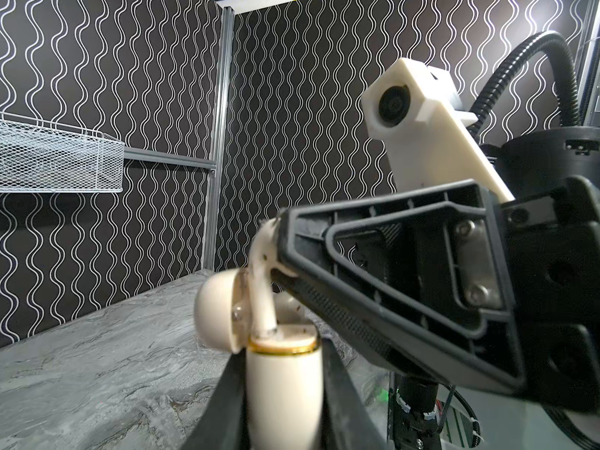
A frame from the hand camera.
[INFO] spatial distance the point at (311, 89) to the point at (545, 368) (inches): 34.5
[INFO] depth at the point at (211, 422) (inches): 2.5
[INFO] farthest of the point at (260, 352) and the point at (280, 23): point at (280, 23)
